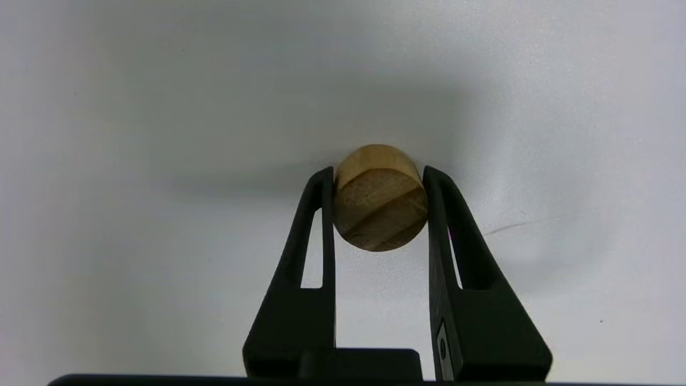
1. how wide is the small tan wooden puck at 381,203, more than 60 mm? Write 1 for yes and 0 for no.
0
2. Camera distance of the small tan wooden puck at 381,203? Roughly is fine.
~11 cm
